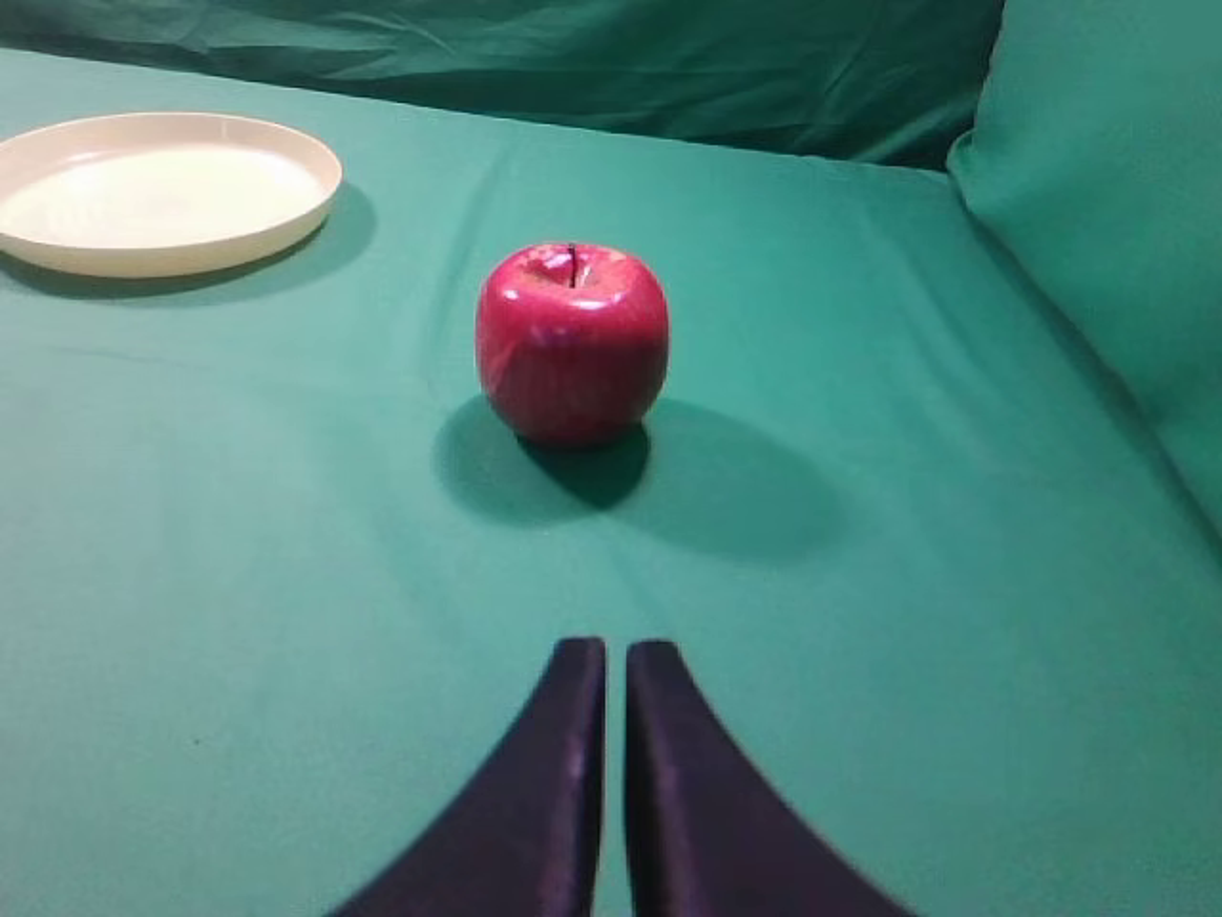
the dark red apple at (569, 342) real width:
3 in
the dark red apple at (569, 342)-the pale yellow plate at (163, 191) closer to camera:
the dark red apple
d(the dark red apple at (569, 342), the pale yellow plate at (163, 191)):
12 in
